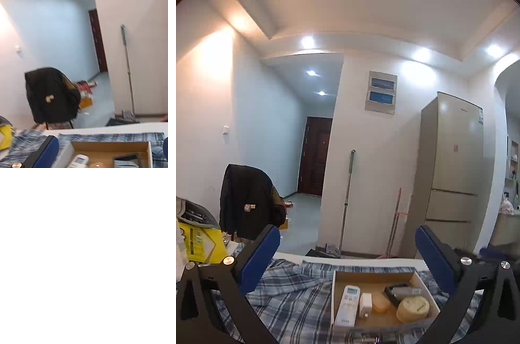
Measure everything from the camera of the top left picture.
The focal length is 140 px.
Operator: How far off is the spot at pixel (79, 57) from whoever took this picture, in centimetres? Answer in JSON.
Robot: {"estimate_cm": 359}
Operator: does the spot at pixel (82, 5) exceed 900 centimeters in distance from the camera
Answer in JSON.
Robot: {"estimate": false}
Operator: In the actual world, the shallow cardboard box @ (149, 164) is how far from the small grey box @ (125, 165), in centimetres? Answer in JSON.
Robot: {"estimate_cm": 8}
Operator: Along the viewing direction, how far away is the black jacket @ (50, 95), in centimetres? Answer in JSON.
Robot: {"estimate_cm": 151}
Operator: Camera-wise, the spot at pixel (41, 5) or the small grey box @ (125, 165), which is closer? Answer in JSON.
Robot: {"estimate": "small grey box @ (125, 165)"}
Operator: Compared with the spot at pixel (58, 43), is the shallow cardboard box @ (149, 164) closer to the camera? Answer in JSON.
Robot: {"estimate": true}
Operator: Is the spot at pixel (11, 36) or is the spot at pixel (149, 95) the farther one from the camera? Answer in JSON.
Robot: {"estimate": "spot at pixel (11, 36)"}
